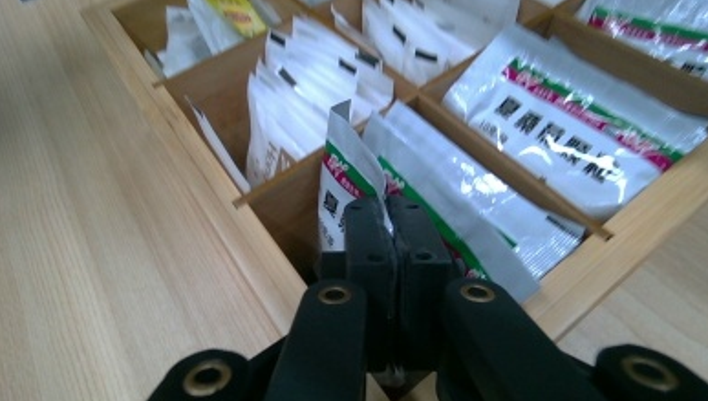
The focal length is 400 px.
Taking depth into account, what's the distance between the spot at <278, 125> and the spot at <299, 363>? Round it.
10 centimetres.
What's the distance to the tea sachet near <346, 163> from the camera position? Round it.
10 centimetres.
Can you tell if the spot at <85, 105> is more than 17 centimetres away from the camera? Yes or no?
Yes.
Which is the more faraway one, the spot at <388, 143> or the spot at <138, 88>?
The spot at <138, 88>.
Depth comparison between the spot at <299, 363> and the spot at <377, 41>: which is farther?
The spot at <377, 41>.
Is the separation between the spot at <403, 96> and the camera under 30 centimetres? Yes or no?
Yes.
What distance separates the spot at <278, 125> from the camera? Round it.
14 centimetres.
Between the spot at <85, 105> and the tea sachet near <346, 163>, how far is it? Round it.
24 centimetres.
